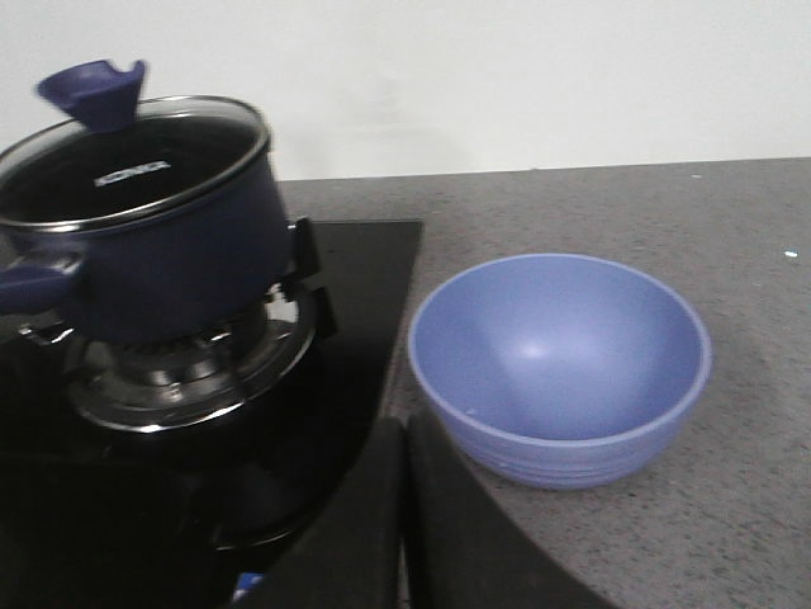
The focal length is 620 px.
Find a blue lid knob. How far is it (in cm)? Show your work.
Position in the image: (90, 91)
Endpoints: (91, 62), (91, 131)
Size in pixels = 131 - 62 = 69 px
True size: about 4.0 cm
Distance from the camera = focal length * true size / size in pixels = 620 * 4.0 / 69 = 35.9 cm
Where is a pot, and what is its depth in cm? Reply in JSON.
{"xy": [179, 255], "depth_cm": 33.9}
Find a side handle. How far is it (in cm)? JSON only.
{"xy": [27, 287], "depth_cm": 29.8}
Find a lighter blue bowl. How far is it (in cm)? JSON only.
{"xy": [556, 362], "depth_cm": 39.3}
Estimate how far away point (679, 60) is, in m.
0.559
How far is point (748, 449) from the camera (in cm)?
33.6
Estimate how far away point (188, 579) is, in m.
0.307
